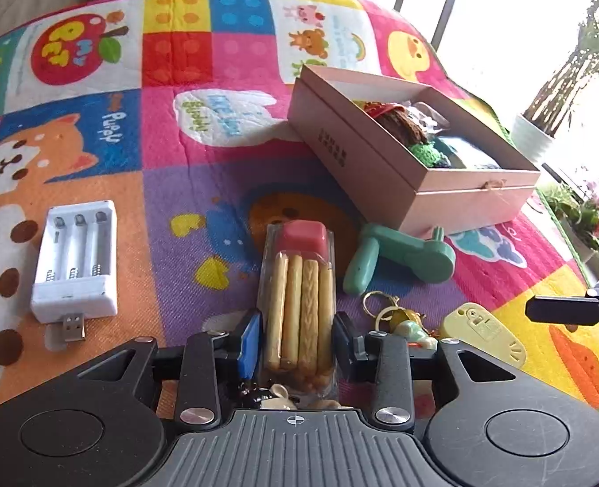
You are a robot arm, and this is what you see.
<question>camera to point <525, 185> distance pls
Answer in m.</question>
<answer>Approx. 0.267 meters.</answer>
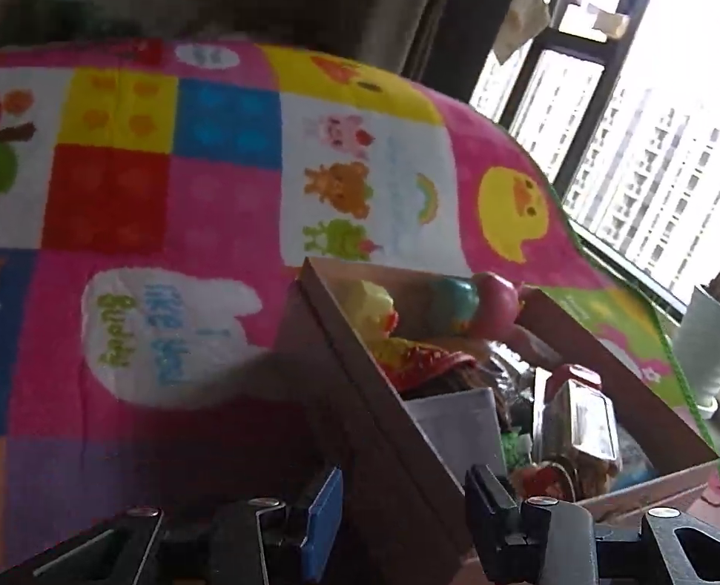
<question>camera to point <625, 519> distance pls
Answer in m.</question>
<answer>Approx. 0.221 meters.</answer>
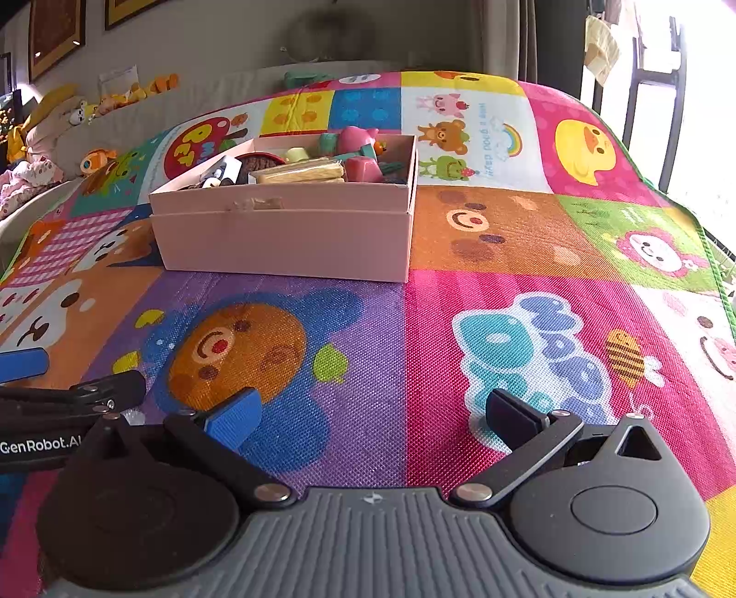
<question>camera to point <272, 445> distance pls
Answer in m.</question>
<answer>Approx. 0.136 meters.</answer>
